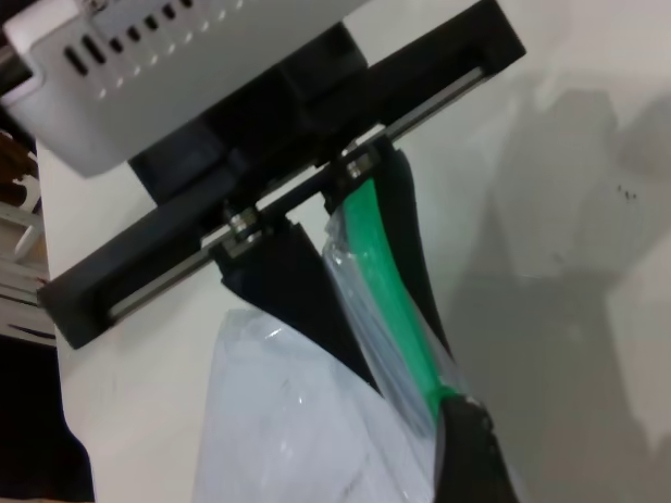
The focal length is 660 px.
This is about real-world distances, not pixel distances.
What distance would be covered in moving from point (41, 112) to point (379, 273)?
6.8 cm

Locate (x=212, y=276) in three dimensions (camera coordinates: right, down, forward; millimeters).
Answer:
(-65, 13, 350)

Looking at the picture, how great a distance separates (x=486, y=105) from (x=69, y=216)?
0.39 m

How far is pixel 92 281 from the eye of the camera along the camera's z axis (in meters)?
0.15

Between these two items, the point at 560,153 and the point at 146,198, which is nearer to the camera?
the point at 560,153

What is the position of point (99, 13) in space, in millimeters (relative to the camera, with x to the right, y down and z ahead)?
(-37, -38, 106)

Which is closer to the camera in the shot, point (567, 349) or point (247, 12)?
point (247, 12)

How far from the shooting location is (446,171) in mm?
252

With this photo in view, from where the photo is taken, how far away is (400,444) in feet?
0.75

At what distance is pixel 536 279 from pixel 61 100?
15.4 centimetres

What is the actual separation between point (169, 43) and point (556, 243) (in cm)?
14.3

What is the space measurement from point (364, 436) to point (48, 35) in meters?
0.18

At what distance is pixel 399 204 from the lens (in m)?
0.15

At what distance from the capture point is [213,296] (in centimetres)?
34.4

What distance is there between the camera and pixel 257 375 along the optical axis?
0.979 ft

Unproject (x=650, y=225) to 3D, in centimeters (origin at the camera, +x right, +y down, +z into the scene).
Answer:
(8.9, -0.7, 19.1)

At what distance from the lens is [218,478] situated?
298mm

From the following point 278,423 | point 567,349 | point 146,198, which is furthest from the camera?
point 146,198

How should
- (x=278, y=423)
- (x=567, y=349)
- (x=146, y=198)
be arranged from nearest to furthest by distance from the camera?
(x=567, y=349) → (x=278, y=423) → (x=146, y=198)

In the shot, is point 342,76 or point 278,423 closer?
point 342,76

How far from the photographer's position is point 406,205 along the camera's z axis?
0.492 feet

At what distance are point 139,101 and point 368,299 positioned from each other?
58mm

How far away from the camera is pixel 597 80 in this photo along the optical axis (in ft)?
0.71
